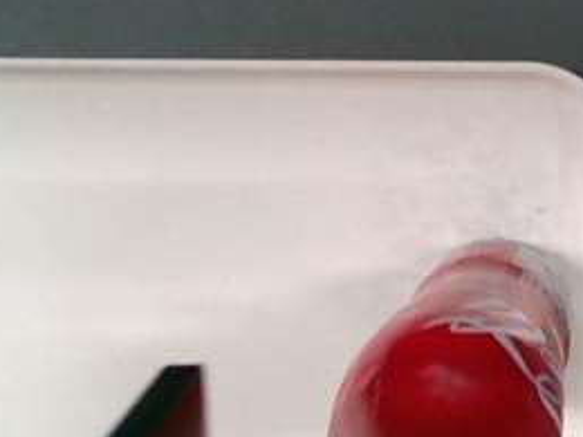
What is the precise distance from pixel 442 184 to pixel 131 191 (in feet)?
0.38

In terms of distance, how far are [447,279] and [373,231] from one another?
63 mm

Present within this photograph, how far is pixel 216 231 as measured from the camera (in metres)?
0.33

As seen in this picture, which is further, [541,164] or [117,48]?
[117,48]

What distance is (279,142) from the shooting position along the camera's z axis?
320mm

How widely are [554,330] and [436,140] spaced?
0.09m

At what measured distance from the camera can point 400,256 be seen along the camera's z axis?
12.25 inches

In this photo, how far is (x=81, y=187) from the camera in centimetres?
34.5

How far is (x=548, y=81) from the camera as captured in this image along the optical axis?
0.29 m

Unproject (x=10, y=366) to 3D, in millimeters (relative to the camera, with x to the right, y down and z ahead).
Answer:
(-103, 54, 362)

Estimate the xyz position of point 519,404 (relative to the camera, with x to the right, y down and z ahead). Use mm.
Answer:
(48, 39, 183)

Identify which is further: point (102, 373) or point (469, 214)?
point (102, 373)

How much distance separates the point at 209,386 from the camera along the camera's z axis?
0.34m

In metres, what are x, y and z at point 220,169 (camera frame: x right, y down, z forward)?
(-0.025, -0.019, 0.328)

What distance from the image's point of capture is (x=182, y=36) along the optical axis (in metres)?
0.33

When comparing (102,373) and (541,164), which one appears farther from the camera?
(102,373)

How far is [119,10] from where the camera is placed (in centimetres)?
33.3

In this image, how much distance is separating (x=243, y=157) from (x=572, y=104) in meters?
0.12

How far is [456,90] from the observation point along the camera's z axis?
0.30 meters

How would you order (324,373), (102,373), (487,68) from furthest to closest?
(102,373)
(324,373)
(487,68)

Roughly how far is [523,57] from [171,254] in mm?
148

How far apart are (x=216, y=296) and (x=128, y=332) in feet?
0.12

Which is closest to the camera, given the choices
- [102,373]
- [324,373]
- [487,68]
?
[487,68]
